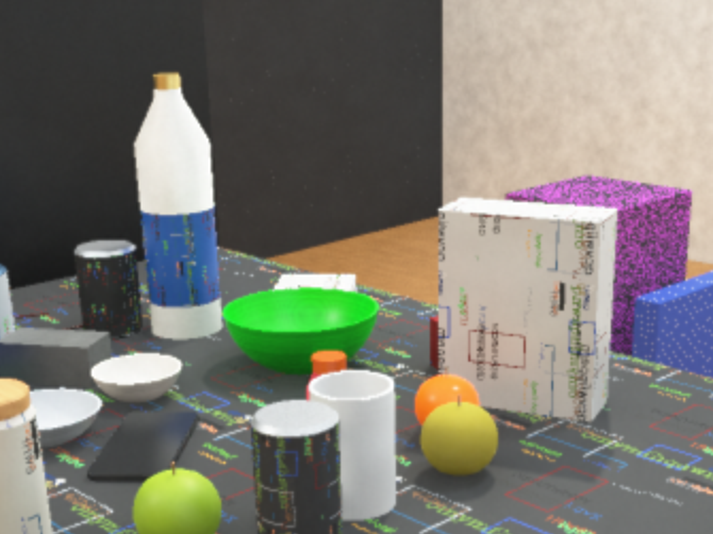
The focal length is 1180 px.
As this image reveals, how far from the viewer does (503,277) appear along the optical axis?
1167 millimetres

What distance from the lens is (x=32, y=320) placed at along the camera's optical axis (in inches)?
61.23

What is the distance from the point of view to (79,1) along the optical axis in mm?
1713

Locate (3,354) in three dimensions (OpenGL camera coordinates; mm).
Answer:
(-392, -97, -1315)

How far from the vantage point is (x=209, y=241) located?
1454 millimetres

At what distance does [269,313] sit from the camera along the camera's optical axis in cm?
141.1

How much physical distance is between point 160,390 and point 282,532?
40.6 cm

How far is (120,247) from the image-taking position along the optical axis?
1.459 m

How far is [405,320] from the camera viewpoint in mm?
1513

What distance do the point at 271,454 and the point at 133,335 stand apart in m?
0.664

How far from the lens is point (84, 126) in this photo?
1.746 m

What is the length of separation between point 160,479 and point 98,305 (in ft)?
1.894

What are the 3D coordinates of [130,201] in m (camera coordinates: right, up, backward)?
(-0.341, 0.098, -1.817)

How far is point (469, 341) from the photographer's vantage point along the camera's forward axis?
3.934ft

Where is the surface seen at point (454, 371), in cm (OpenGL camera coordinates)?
(10.1, -10.7, -121.5)

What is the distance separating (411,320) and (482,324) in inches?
12.93
